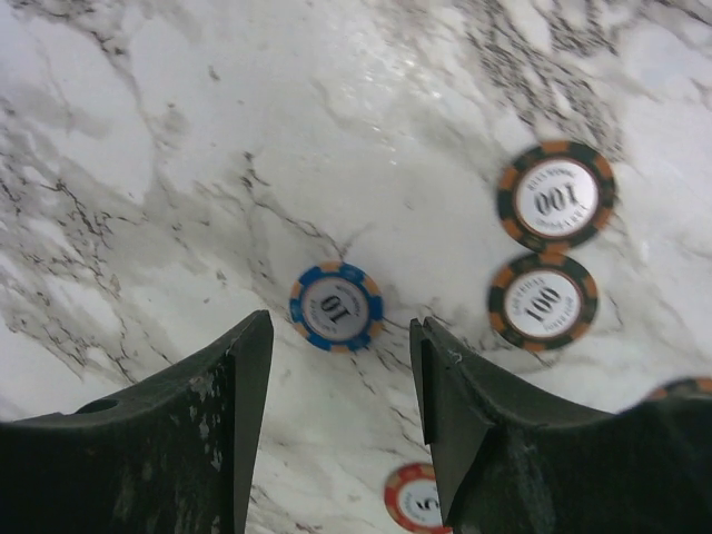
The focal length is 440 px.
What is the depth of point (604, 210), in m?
0.153
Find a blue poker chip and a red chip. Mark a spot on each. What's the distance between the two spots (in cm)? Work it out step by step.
Blue poker chip: at (335, 299), depth ~ 18.4 cm
Red chip: at (412, 500), depth ~ 20.5 cm
Offset in the image plane ~ 10.3 cm
Depth offset = 20.5 - 18.4 = 2.1 cm
Straight-line distance = sqrt(offset in the image plane**2 + depth offset**2) = sqrt(10.3**2 + 2.1**2) = 10.5 cm
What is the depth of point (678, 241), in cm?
15.3
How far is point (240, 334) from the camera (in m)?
0.123
